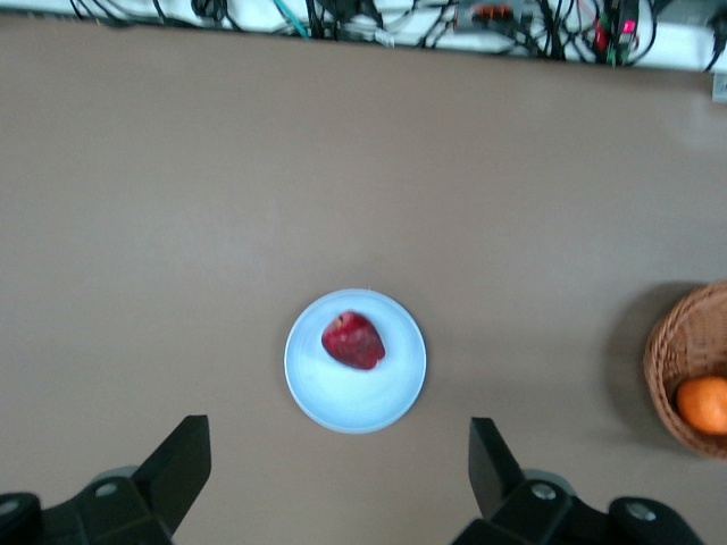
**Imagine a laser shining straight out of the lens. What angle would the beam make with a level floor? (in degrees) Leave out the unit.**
88

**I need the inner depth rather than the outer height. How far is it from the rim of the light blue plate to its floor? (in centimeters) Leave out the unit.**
1.6

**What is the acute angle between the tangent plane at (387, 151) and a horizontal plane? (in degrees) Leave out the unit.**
0

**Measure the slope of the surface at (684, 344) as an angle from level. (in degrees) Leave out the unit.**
5

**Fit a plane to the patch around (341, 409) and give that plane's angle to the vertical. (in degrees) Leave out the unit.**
74

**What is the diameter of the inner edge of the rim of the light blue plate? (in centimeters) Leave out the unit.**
19.0

